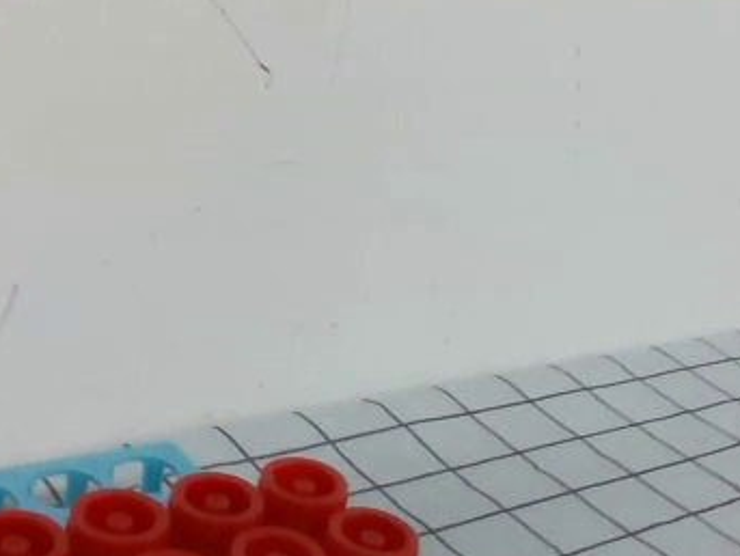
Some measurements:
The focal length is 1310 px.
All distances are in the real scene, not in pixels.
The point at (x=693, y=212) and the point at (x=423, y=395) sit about 226 millimeters from each other.
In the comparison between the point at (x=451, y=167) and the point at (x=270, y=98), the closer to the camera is the point at (x=270, y=98).
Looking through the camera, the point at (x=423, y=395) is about 777 millimeters away.
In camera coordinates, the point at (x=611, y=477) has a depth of 725 millimeters.
